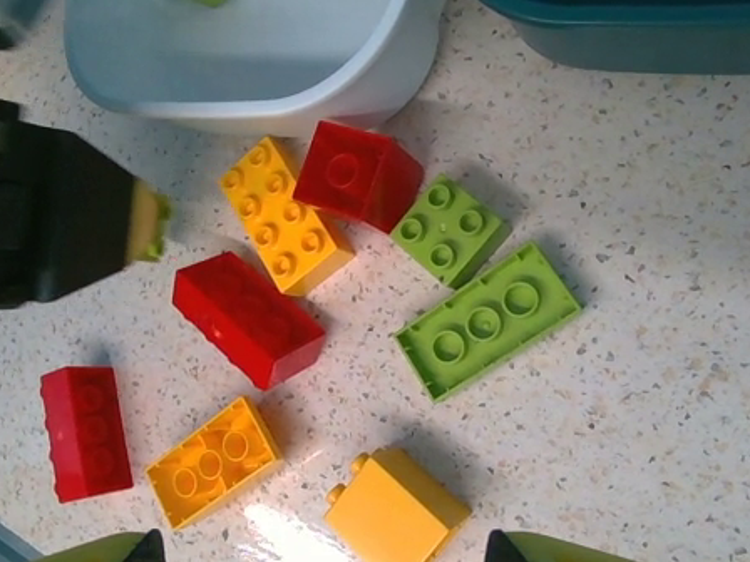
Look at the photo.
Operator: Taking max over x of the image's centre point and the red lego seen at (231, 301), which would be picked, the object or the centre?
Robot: the centre
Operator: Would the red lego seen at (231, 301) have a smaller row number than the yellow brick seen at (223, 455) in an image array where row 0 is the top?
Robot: yes
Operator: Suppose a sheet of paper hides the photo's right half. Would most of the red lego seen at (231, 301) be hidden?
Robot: no
